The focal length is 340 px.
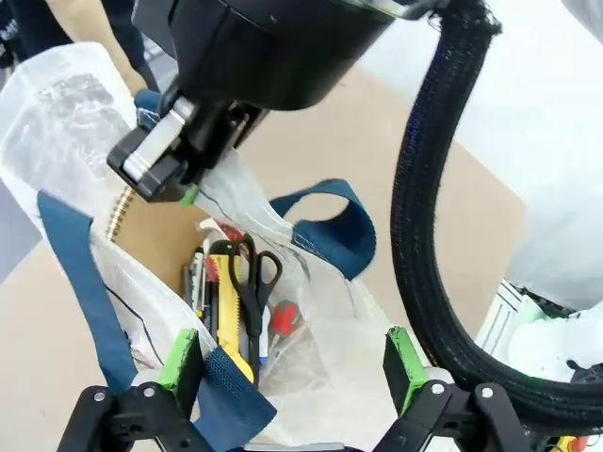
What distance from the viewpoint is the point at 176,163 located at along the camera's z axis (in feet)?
0.42

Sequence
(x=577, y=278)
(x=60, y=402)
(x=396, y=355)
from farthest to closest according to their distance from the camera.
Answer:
(x=577, y=278)
(x=60, y=402)
(x=396, y=355)

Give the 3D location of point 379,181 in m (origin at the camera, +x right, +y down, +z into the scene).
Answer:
(0.128, -0.081, 0.545)

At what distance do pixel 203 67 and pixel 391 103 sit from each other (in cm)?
61.0

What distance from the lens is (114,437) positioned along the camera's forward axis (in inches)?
3.10

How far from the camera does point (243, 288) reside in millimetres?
375

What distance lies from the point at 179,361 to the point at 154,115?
4.66 inches

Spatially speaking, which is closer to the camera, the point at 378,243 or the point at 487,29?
the point at 487,29

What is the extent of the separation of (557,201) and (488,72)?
57.0 cm

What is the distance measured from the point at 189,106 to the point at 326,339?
366 millimetres

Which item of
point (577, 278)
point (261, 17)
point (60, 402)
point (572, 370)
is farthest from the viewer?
point (577, 278)

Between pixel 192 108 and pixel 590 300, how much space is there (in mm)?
2061

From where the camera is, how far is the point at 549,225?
111.7 cm

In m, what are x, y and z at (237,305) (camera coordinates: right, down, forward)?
(-0.070, 0.083, 0.370)

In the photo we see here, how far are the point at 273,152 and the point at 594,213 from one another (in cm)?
124.7

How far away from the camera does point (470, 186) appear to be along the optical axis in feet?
1.93

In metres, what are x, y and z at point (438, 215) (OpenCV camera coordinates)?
(0.232, -0.026, 0.544)

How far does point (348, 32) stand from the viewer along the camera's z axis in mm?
86

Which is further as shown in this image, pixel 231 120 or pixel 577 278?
pixel 577 278

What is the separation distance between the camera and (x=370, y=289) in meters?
0.47

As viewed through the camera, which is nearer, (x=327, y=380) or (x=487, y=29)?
(x=487, y=29)

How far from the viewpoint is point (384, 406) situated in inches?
15.94

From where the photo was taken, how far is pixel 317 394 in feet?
1.30
